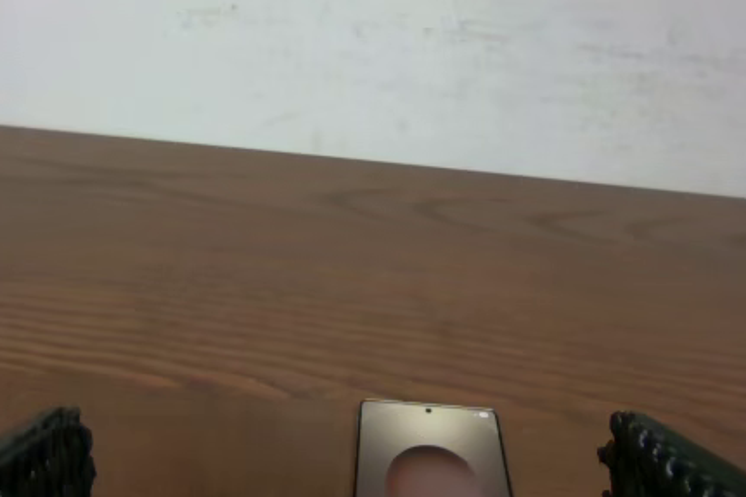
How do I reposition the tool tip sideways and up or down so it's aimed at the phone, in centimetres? 3 cm to the right / 15 cm down.
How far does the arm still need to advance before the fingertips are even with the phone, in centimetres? 12 cm.
